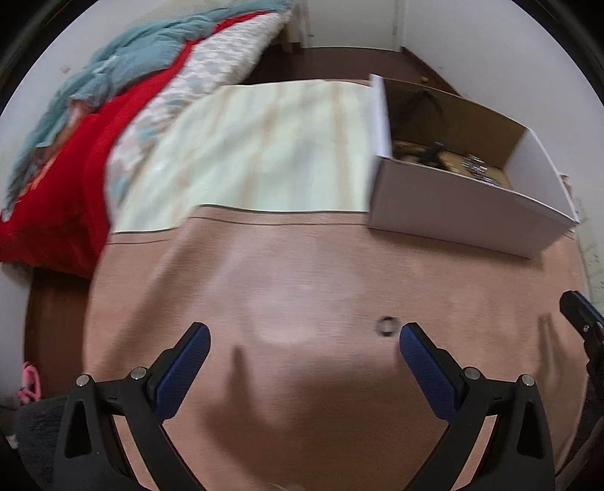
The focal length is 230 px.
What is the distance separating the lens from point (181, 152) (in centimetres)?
22.3

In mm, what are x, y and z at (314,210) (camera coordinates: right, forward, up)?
(8, 177, 36)

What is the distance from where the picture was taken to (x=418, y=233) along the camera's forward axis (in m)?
0.158

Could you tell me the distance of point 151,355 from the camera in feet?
0.444

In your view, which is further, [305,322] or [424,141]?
[424,141]

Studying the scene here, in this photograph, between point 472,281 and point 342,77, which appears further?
point 342,77

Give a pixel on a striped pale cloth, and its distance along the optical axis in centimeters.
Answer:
[272, 151], 20.3 centimeters

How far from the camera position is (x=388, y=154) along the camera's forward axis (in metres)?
0.106

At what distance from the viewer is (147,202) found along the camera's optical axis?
0.639ft

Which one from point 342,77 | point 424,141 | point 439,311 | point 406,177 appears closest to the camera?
point 406,177

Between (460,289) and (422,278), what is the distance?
0.034 meters

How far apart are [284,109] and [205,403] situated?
29.8cm

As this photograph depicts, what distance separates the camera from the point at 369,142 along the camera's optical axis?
0.206 m

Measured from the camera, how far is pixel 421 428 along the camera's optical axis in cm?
10.6

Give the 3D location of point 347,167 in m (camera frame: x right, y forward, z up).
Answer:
(0.038, 0.193, 0.079)

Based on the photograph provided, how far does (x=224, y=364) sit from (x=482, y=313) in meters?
0.189

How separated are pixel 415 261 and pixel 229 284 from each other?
0.134 metres

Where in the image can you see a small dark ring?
(388,326)

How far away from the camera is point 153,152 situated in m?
0.238
